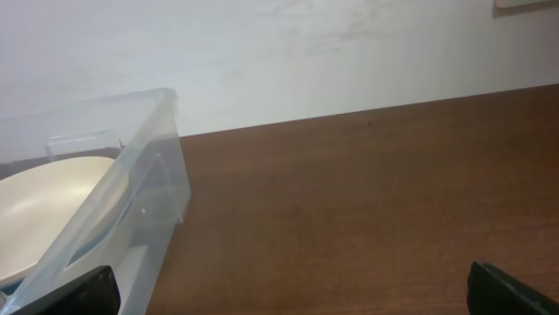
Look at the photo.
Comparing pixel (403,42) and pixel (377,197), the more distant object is pixel (403,42).
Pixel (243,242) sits 14.5 in from the camera.
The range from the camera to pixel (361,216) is 14.7 in.
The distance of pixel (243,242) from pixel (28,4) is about 20.0 in.
